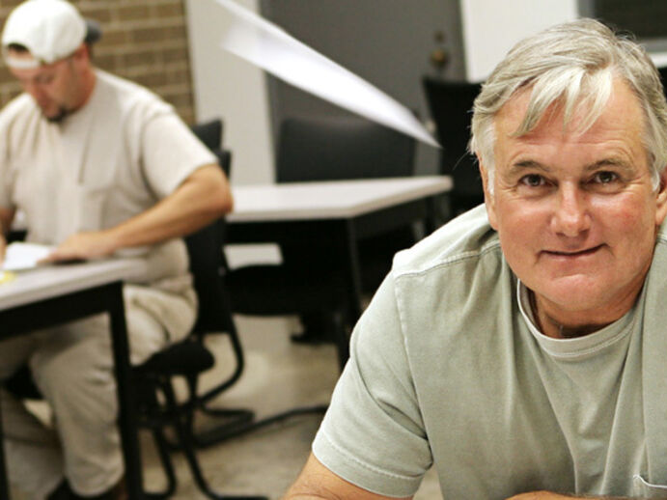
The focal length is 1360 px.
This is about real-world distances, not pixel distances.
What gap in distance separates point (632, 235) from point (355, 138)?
11.0ft

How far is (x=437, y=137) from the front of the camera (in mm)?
4662

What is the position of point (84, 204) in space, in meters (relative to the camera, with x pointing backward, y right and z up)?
(-3.53, -0.65, 0.12)

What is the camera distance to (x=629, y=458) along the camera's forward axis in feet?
4.44

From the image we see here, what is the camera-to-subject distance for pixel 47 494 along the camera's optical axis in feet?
11.3

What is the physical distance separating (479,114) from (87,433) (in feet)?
7.07

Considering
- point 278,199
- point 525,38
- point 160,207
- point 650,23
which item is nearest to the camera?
point 525,38

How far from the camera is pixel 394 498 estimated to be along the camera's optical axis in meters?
1.44

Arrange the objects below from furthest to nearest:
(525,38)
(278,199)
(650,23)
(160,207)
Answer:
1. (650,23)
2. (278,199)
3. (160,207)
4. (525,38)

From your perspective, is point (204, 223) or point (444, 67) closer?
point (204, 223)

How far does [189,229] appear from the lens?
3.42 metres

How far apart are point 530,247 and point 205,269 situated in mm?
2356

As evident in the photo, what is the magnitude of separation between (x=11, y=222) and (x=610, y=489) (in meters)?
2.65

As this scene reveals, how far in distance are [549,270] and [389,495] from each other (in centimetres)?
31

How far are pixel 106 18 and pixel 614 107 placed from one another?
539cm

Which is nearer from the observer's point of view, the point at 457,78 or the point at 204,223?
the point at 204,223

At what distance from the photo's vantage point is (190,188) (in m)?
3.41

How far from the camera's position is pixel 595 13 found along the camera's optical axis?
6.35 meters

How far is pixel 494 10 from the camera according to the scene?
253 inches

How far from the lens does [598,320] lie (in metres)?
1.36

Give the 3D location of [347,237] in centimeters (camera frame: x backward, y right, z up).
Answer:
(-376, 4, 3)

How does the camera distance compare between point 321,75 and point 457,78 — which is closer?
point 321,75

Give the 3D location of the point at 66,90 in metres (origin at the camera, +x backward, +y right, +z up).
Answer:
(-3.50, -0.69, 0.41)
